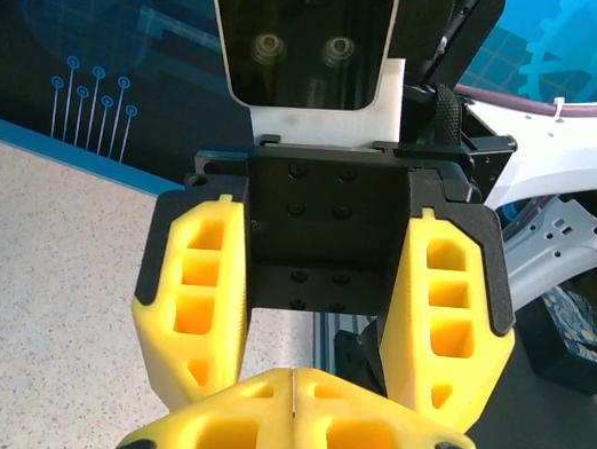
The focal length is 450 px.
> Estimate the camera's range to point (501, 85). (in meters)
~0.638 m
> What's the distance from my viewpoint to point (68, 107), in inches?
~26.3 in
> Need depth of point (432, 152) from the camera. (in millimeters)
~153 mm
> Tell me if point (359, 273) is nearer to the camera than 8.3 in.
yep
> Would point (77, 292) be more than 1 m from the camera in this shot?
nope
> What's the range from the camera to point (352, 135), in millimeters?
~148 mm
